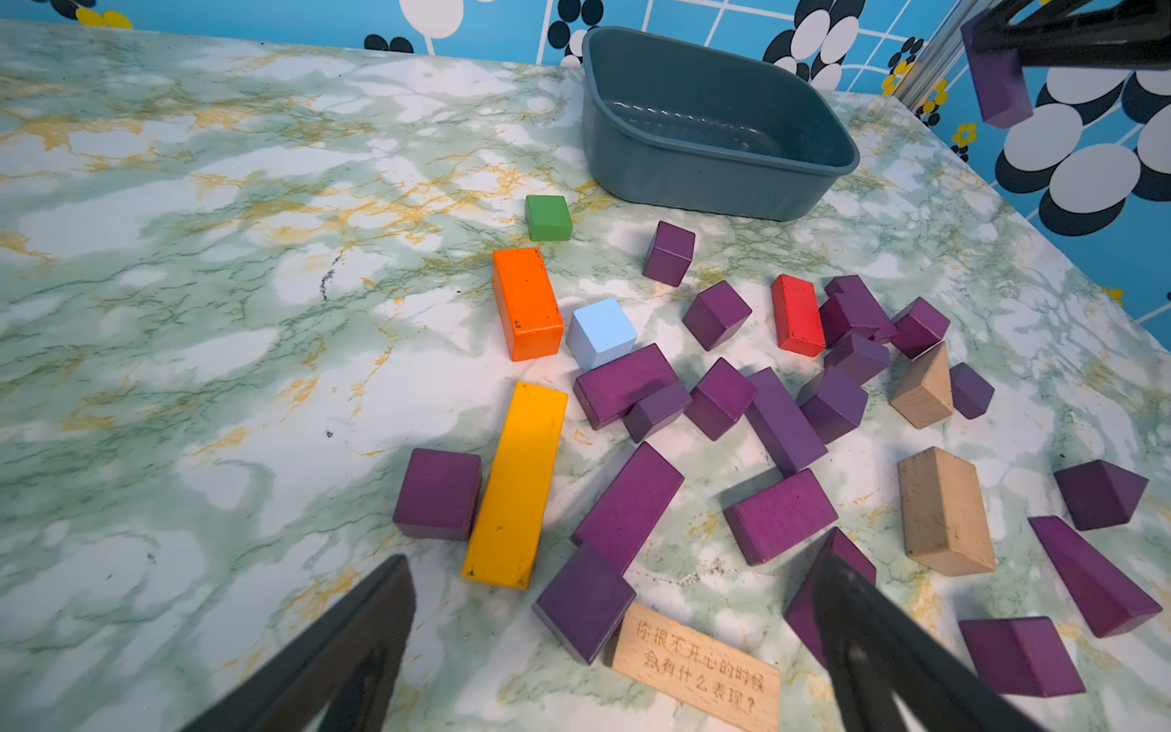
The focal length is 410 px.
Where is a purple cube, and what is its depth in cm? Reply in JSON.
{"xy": [583, 603], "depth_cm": 17.0}
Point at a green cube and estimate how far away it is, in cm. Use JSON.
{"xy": [546, 211], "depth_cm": 30.2}
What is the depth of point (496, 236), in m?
0.30
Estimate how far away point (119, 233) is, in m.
0.23
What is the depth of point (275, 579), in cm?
16.9
